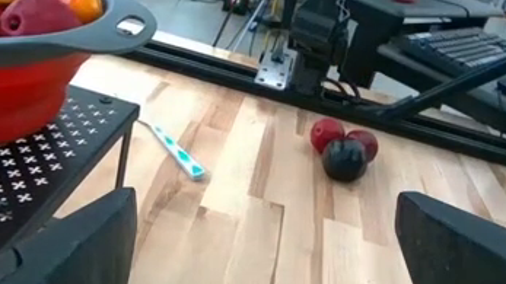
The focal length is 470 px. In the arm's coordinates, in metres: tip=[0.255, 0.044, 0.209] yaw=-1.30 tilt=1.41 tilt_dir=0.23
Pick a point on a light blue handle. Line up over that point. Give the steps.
Light blue handle: at (187, 163)
Where the gripper would land: below the image
Error right in the image ≈ -0.008 m
Error up in the image ≈ 0.282 m
Image right, in the arm's axes = (cos(yaw), sin(yaw)) = (cos(-1.30), sin(-1.30)) = (0.267, -0.964)
Image up, in the arm's axes = (-sin(yaw), cos(yaw)) = (0.964, 0.267)
Move = error right × image right + error up × image up = -0.008 × (0.267, -0.964) + 0.282 × (0.964, 0.267) = (0.270, 0.083) m
New position = tip + move = (0.255, 0.044) + (0.270, 0.083) = (0.525, 0.127) m
Length of the move = √(0.270² + 0.083²) = 0.282 m
Lined up before moving (within 0.02 m)? 0.282 ≥ 0.02, so no
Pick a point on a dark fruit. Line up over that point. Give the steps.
Dark fruit: at (346, 153)
Where the gripper would land: below the image
Error right in the image ≈ 0.158 m
Error up in the image ≈ 0.340 m
Image right, in the arm's axes = (cos(yaw), sin(yaw)) = (cos(-1.30), sin(-1.30)) = (0.267, -0.964)
Image up, in the arm's axes = (-sin(yaw), cos(yaw)) = (0.964, 0.267)
Move = error right × image right + error up × image up = 0.158 × (0.267, -0.964) + 0.340 × (0.964, 0.267) = (0.370, -0.062) m
New position = tip + move = (0.255, 0.044) + (0.370, -0.062) = (0.625, -0.018) m
Length of the move = √(0.370² + (-0.062)²) = 0.375 m
Lined up before moving (within 0.02 m)? 0.375 ≥ 0.02, so no
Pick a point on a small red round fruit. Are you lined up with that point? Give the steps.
Small red round fruit: at (327, 131)
Where the gripper would land: below the image
Error right in the image ≈ 0.145 m
Error up in the image ≈ 0.383 m
Image right, in the arm's axes = (cos(yaw), sin(yaw)) = (cos(-1.30), sin(-1.30)) = (0.267, -0.964)
Image up, in the arm's axes = (-sin(yaw), cos(yaw)) = (0.964, 0.267)
Move = error right × image right + error up × image up = 0.145 × (0.267, -0.964) + 0.383 × (0.964, 0.267) = (0.408, -0.038) m
New position = tip + move = (0.255, 0.044) + (0.408, -0.038) = (0.663, 0.006) m
Length of the move = √(0.408² + (-0.038)²) = 0.410 m
Lined up (within 0.02 m)? 0.410 ≥ 0.02, so no
